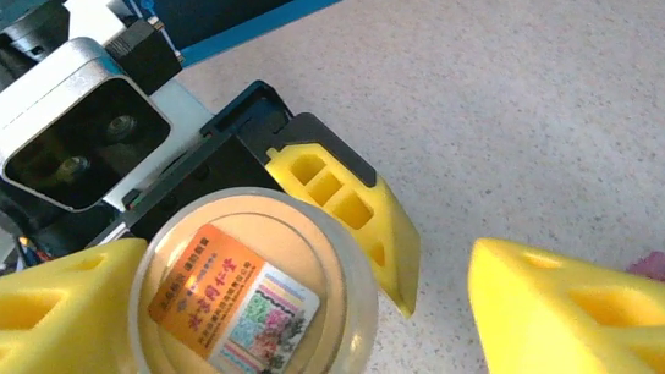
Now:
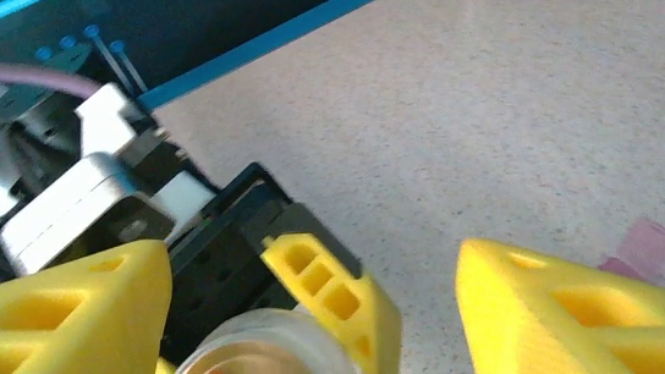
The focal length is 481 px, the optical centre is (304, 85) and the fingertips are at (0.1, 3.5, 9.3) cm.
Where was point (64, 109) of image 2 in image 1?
[53, 23]
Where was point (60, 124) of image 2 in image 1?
[49, 40]
